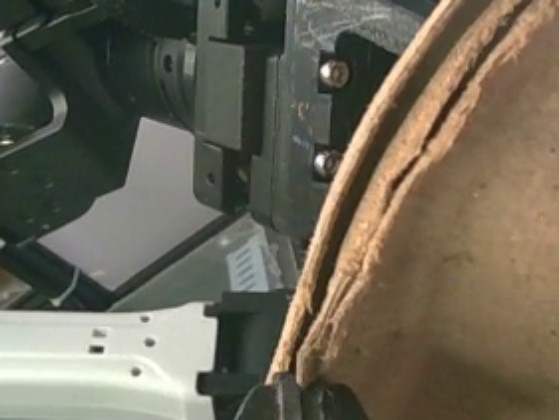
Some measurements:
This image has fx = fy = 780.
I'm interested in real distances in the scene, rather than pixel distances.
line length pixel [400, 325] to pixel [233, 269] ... 64.7 centimetres.
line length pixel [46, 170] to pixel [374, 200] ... 22.7 centimetres.
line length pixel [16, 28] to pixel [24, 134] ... 4.0 centimetres.
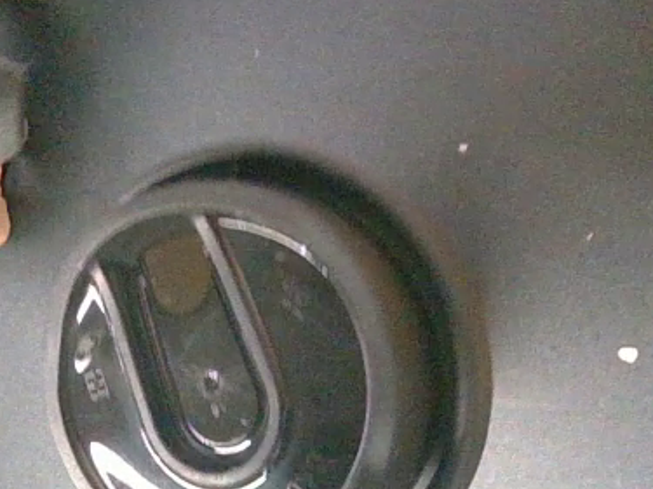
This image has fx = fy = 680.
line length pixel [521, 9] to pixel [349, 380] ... 15.7 centimetres.
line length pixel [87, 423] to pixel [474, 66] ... 16.2 centimetres.
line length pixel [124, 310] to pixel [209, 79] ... 15.6 centimetres.
